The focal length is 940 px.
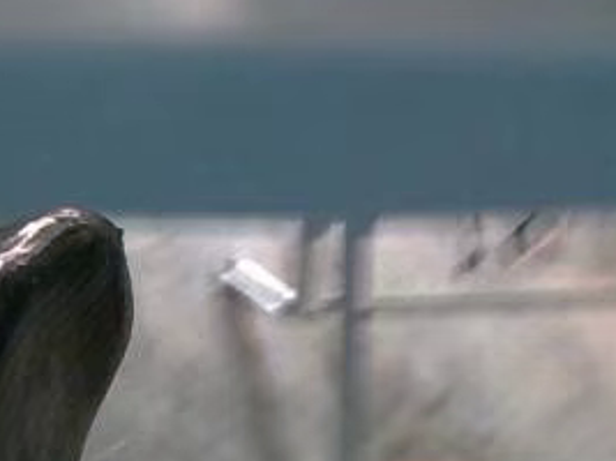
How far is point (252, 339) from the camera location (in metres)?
1.111

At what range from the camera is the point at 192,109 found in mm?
183

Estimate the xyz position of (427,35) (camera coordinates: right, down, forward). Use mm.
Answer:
(23, -37, 177)

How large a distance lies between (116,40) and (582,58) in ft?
0.293

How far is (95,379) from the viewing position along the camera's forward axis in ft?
0.312

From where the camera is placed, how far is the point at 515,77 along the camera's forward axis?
0.180m

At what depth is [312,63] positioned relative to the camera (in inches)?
7.01

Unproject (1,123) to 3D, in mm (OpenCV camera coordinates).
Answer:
(-59, -21, 184)

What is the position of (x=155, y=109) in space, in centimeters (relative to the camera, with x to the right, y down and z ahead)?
(-2.9, -2.3, 18.3)

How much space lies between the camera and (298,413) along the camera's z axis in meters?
1.028

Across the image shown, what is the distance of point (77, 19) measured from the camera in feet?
0.576

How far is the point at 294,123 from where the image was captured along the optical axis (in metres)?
0.185

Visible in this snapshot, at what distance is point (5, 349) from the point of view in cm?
7.1
